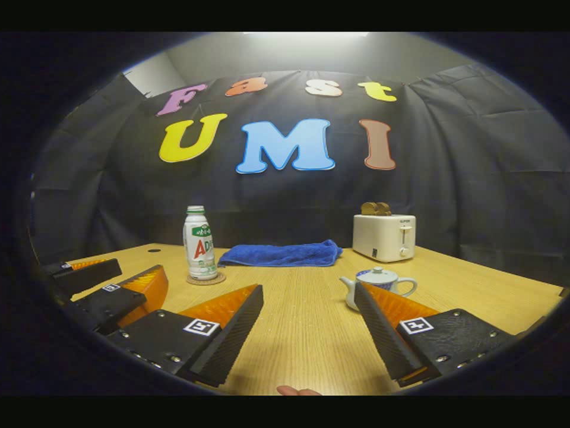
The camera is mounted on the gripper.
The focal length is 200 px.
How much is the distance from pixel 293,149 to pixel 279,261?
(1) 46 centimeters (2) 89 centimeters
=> (1)
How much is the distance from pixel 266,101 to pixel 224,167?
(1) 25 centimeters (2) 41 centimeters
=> (2)
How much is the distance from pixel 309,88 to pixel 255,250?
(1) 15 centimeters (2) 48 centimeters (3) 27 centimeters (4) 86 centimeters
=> (4)
